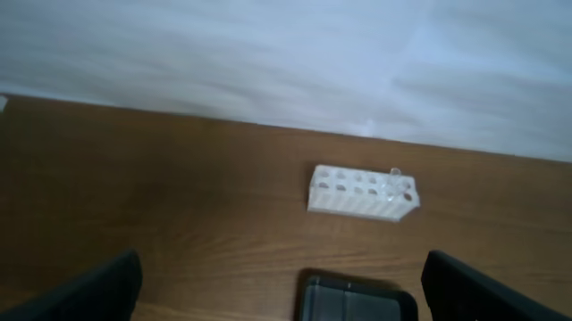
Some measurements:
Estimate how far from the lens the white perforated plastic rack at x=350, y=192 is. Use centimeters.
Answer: 49.5
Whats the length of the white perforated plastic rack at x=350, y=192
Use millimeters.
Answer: 187
